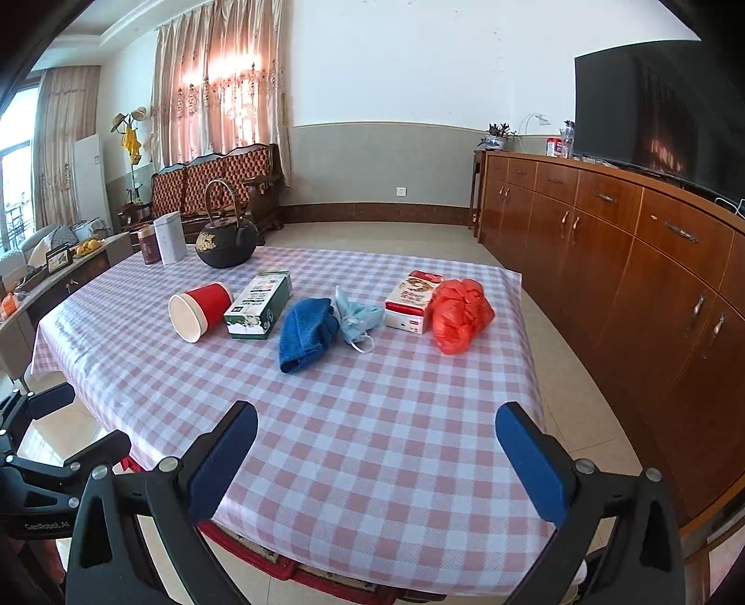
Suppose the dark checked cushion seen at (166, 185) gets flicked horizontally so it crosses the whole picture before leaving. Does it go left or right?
right
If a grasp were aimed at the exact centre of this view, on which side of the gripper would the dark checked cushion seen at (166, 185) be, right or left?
left
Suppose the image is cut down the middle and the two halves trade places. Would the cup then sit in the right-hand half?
yes
